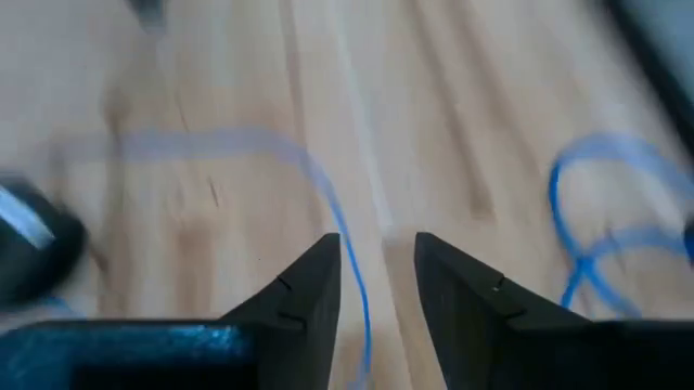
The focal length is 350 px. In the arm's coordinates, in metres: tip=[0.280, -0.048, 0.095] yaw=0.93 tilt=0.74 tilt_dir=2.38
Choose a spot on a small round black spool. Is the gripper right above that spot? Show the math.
Small round black spool: pixel (37, 264)
Going straight down, the gripper lands at: (344, 289)
Error right in the image: about -0.169 m
Error up in the image: about 0.010 m
Image right, in the arm's axes = (cos(yaw), sin(yaw)) = (cos(0.93), sin(0.93)) = (0.598, 0.802)
Image up, in the arm's axes = (-sin(yaw), cos(yaw)) = (-0.802, 0.598)
Move = error right * image right + error up * image up = -0.169 * (0.598, 0.802) + 0.010 * (-0.802, 0.598) = (-0.109, -0.130) m
Target = tip + move = (0.280, -0.048) + (-0.109, -0.130) = (0.171, -0.178) m
Distance to move = sqrt((-0.109)^2 + (-0.130)^2) = 0.170 m
Lined up (within 0.02 m)? 0.170 >= 0.02, so no
